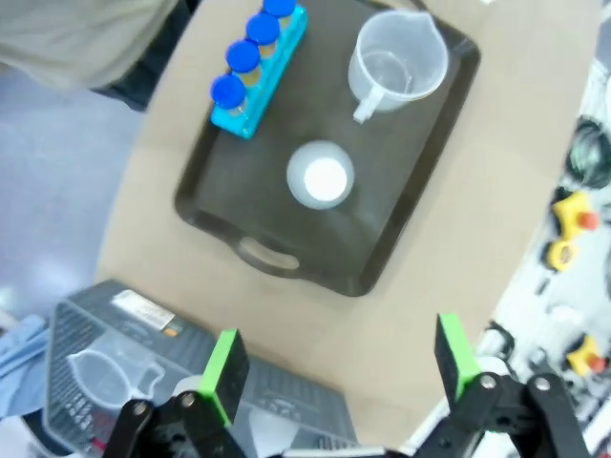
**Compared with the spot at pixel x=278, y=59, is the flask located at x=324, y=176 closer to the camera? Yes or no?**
yes

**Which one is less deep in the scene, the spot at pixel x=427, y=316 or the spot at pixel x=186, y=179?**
the spot at pixel x=186, y=179

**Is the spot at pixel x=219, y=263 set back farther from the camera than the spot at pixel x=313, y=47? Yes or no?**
yes

